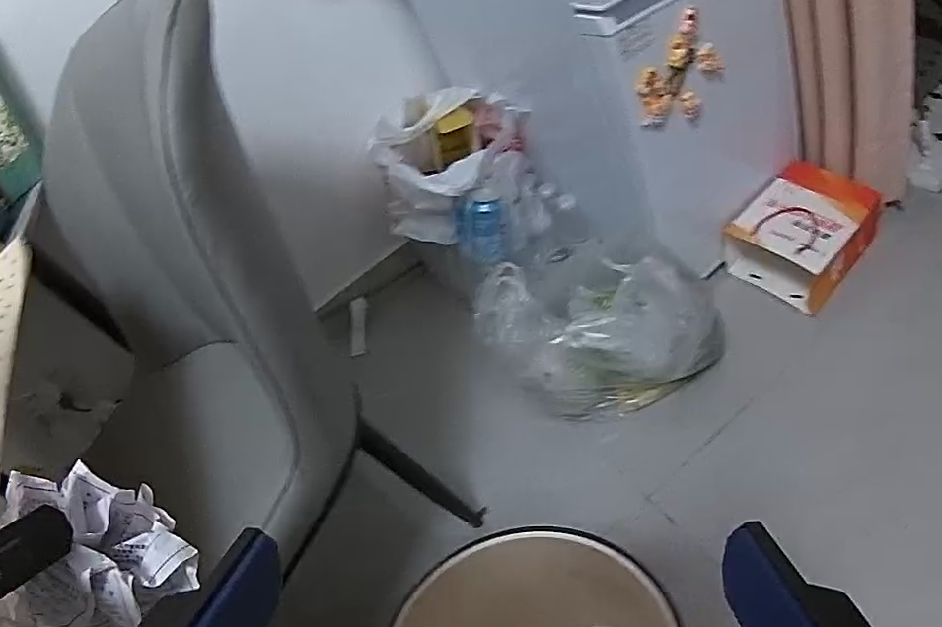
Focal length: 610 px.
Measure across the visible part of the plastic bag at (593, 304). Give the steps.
Real span: about 28.7 cm
Opposite edges: (578, 246), (622, 411)
Apparent span = sqrt((622 - 578)^2 + (411 - 246)^2) = 171 px
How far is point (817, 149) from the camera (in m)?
1.043
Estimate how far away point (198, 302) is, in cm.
72.3
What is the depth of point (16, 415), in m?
1.002
